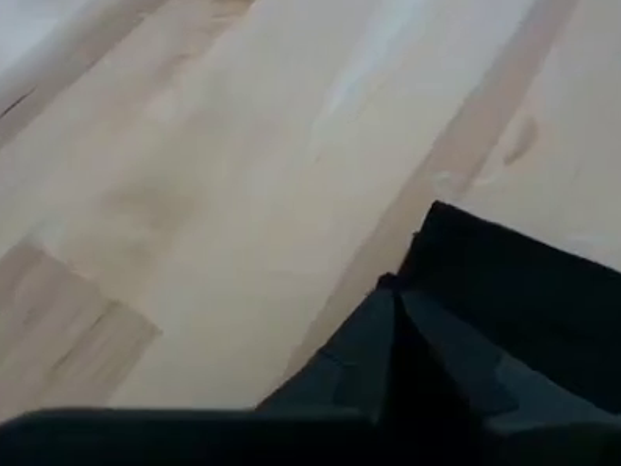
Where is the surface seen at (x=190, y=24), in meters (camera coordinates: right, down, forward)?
(-0.036, -0.063, 0.154)

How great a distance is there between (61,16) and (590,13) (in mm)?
163

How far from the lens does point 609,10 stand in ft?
0.500

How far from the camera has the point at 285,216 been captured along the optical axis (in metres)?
0.128

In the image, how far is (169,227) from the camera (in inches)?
5.05

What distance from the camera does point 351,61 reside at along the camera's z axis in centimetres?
14.7

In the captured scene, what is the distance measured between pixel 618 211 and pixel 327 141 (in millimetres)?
79

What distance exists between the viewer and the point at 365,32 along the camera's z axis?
15.1cm

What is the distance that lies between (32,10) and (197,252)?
97 millimetres

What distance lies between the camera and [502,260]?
0.120 m

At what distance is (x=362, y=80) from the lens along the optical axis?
0.144 metres

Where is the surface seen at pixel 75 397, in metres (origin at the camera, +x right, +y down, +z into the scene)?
(-0.051, 0.036, 0.113)

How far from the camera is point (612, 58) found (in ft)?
0.476

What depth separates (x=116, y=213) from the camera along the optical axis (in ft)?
0.428

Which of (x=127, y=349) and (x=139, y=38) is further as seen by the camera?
(x=139, y=38)

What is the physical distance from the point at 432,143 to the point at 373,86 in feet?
0.080

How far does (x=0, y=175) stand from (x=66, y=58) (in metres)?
0.040

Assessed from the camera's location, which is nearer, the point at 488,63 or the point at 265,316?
the point at 265,316

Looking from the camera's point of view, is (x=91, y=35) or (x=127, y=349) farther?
(x=91, y=35)

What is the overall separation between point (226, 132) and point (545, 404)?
106 millimetres

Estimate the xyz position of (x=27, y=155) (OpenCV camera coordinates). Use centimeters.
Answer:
(-7.4, -2.0, 13.8)
